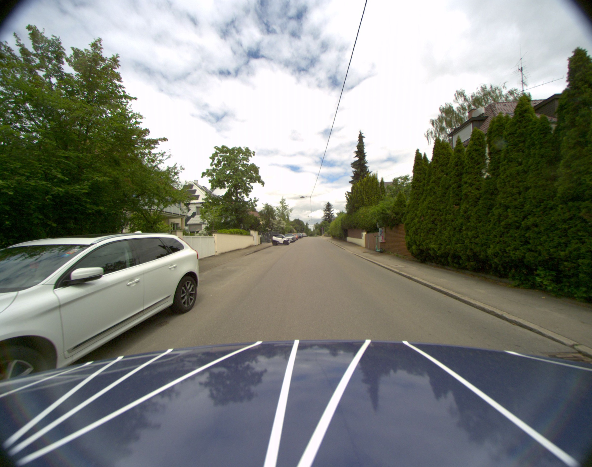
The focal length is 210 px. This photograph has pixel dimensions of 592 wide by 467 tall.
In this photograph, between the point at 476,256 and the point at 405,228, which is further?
the point at 405,228

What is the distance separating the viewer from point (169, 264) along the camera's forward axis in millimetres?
4075

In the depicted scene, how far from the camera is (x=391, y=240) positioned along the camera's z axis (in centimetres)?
1347

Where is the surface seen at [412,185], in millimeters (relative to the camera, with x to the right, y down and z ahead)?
(5387, -2197, 9716)

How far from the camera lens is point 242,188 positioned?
1000 inches

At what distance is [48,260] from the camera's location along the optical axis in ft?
8.57

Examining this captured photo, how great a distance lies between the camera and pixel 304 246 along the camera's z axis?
81.1ft

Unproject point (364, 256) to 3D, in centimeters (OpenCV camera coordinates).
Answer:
(439, 149, 1345)

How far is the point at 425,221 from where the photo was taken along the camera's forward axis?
8796 millimetres

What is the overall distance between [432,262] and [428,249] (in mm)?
826

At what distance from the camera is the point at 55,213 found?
5.74m

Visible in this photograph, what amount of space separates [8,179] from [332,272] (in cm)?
982

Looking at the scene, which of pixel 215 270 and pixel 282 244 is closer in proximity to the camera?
pixel 215 270

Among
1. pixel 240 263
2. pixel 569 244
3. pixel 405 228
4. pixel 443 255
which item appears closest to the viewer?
pixel 569 244

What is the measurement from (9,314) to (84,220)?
5.72 metres

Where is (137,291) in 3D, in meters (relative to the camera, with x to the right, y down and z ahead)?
(-2.35, 0.86, 3.12)

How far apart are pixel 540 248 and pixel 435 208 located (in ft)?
13.1

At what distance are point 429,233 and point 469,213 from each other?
2.15 m

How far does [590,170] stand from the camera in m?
3.91

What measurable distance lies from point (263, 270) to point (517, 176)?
9.06 m

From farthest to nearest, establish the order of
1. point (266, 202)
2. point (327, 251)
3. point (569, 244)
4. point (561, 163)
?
point (266, 202)
point (327, 251)
point (561, 163)
point (569, 244)

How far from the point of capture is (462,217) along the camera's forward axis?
22.3 feet
